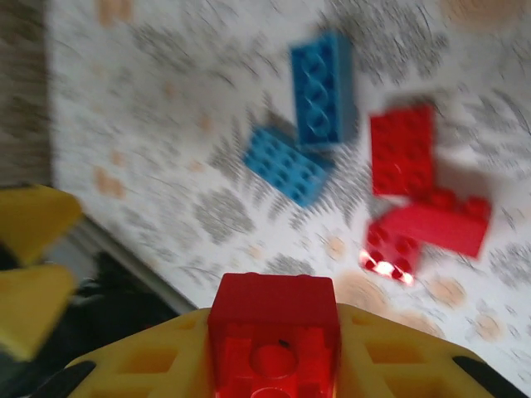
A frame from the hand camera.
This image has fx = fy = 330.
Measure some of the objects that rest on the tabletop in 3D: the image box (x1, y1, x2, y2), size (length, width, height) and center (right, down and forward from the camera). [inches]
blue toy brick: [291, 32, 357, 150]; [2.5, 1.3, 0.9]; [1.5, -2.5, 7.9] in

